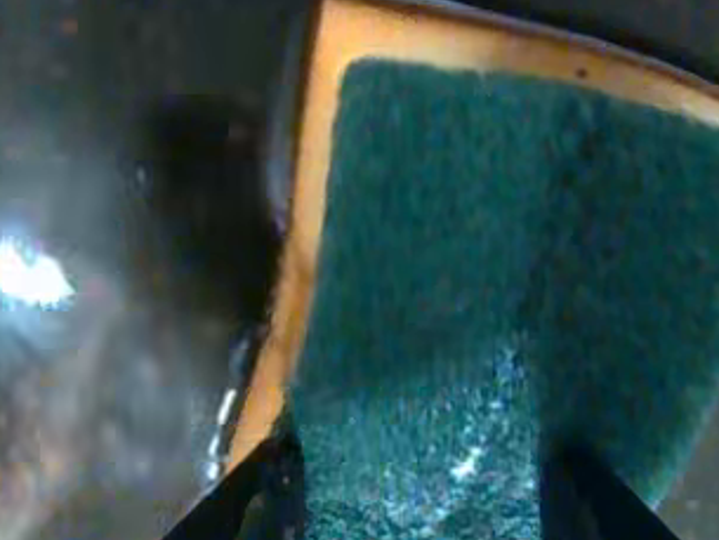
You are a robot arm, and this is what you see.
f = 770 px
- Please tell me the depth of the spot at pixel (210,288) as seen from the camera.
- I'd say 10.9 cm.
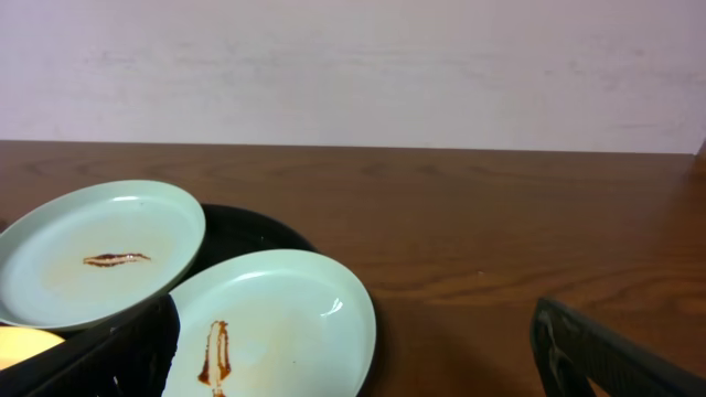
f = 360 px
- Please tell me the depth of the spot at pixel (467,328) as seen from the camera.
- I'd say 29.3 cm.
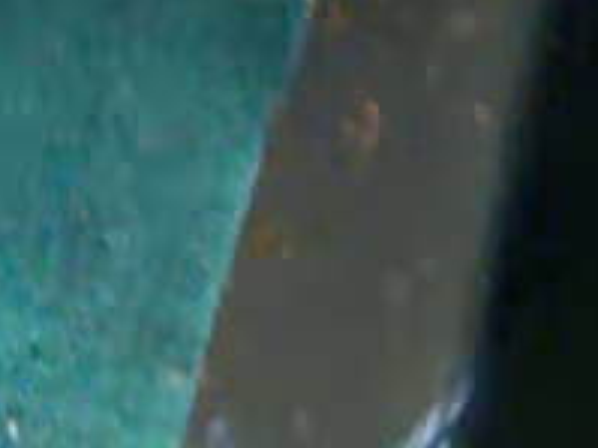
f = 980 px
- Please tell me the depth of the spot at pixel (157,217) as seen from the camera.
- I'd say 13.1 cm.
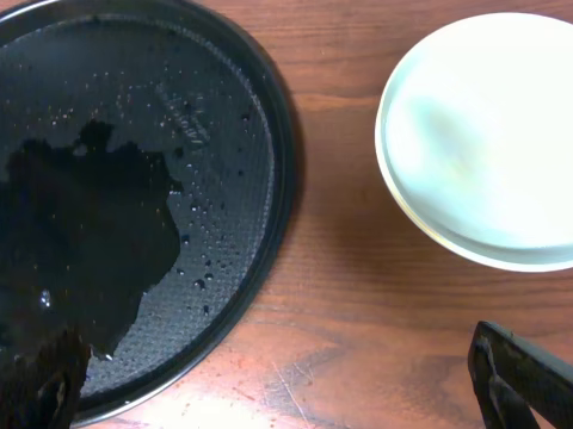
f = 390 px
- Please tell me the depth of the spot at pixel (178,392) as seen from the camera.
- I'd say 25.4 cm.
